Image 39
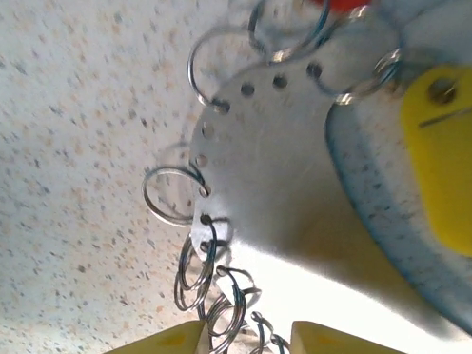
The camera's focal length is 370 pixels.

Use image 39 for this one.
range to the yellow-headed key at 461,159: 89 mm
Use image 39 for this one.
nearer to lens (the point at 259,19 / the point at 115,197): The point at 259,19
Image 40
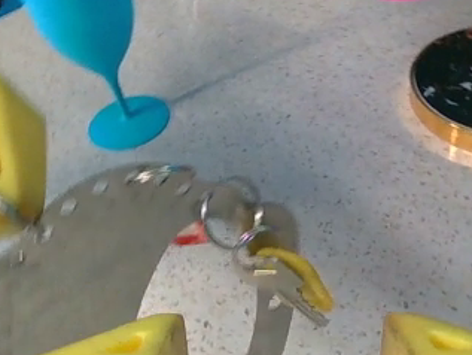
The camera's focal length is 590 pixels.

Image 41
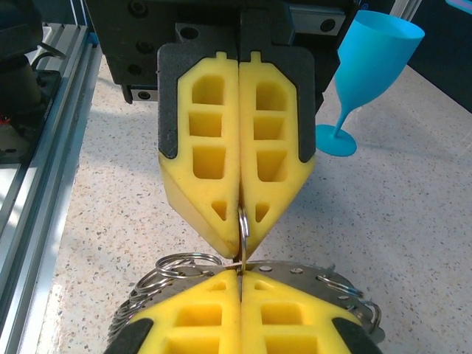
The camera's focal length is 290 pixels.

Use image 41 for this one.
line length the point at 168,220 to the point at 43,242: 112 mm
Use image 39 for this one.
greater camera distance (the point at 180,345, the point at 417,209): The point at 417,209
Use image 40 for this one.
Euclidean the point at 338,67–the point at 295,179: 147 mm
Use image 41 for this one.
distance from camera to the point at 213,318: 71 mm
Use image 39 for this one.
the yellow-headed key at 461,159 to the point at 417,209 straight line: 17 mm
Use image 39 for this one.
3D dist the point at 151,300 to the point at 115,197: 43 mm
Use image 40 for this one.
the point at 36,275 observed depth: 160 mm
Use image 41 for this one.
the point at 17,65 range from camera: 320 mm
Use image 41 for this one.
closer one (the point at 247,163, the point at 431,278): The point at 247,163
